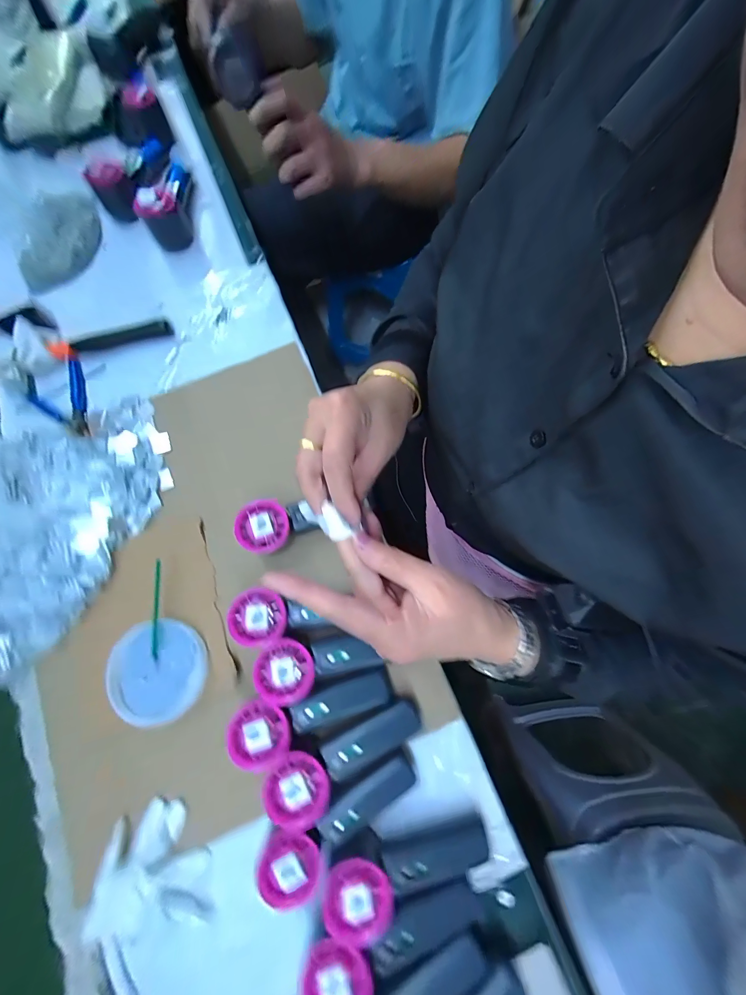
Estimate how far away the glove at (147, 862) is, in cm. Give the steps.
Edges: (182, 802), (86, 943)
True size parallel to the image plane ≈ 16.3 cm
Size in the image = √((182 - 86)² + (943 - 802)²) = 171 px
Focal length ≈ 340 px
Depth = focal length · true size / size in the image = 340 · 16.3 / 171 = 32.4 cm
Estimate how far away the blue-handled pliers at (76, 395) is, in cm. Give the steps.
Edges: (74, 355), (74, 431)
True size parallel to the image plane ≈ 10.1 cm
Size in the image = 431 - 355 = 76 px
Depth = focal length · true size / size in the image = 340 · 10.1 / 76 = 45.2 cm
